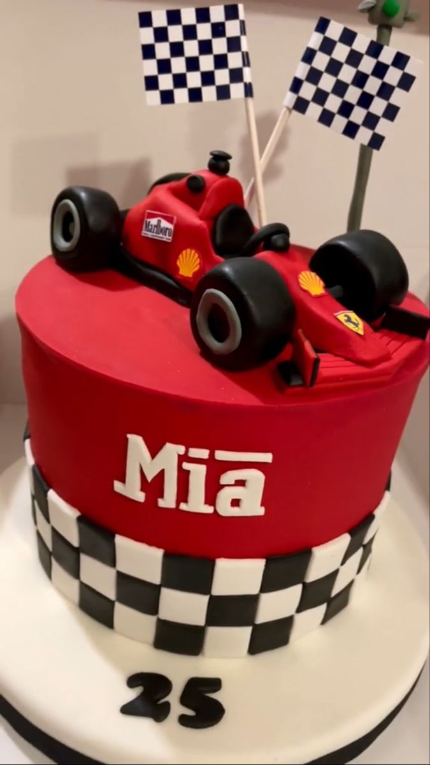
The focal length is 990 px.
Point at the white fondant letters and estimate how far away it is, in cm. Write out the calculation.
Location: (167, 463)
Edges: (125, 466), (263, 490)
Span in pixels = √((263 - 125)² + (490 - 466)²) = 140 px
Actual span ≈ 6.4 cm
Depth = focal length · actual span / span in pixels = 990 · 6.4 / 140 = 45.3 cm
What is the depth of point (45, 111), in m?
0.62
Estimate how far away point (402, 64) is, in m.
0.54
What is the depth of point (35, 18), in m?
0.59
